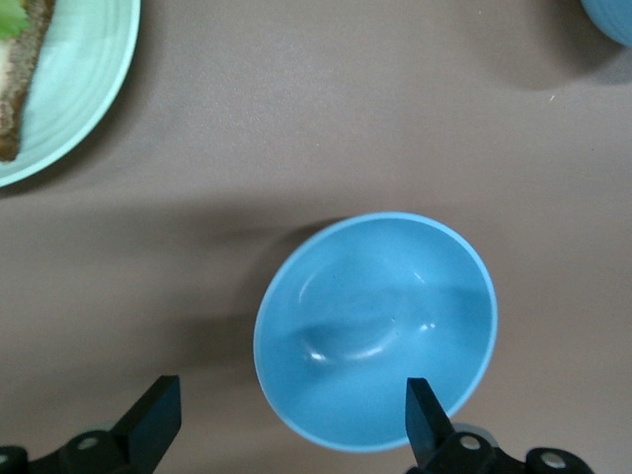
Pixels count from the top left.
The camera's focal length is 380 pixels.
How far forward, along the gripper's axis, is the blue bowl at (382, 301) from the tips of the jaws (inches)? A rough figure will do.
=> That'd be 3 inches.
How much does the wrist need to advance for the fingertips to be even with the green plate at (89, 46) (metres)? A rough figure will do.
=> About 0.04 metres, forward only.
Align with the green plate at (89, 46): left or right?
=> I'd say left.
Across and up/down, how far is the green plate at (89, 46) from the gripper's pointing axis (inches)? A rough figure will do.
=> You'd move 4 inches to the left and 6 inches up.
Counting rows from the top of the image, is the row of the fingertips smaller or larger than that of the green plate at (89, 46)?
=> The row number is larger for the fingertips.
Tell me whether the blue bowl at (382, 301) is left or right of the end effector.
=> right
